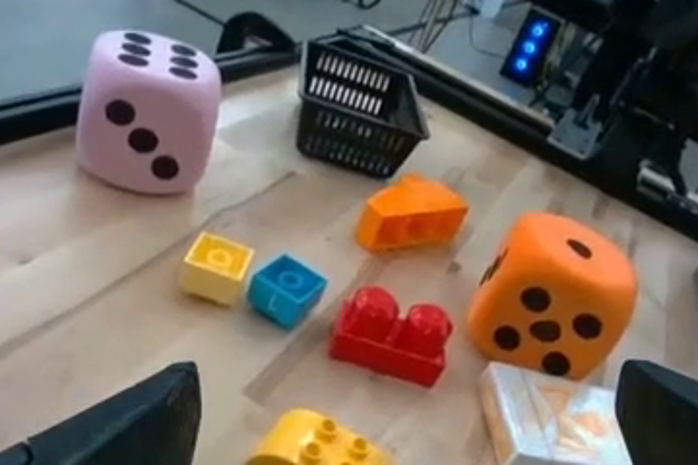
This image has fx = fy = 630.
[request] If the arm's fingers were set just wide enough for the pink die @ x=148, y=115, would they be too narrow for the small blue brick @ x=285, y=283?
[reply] no
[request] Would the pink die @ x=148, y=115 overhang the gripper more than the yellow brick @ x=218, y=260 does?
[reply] yes
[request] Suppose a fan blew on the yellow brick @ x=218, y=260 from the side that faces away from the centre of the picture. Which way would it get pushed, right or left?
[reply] right
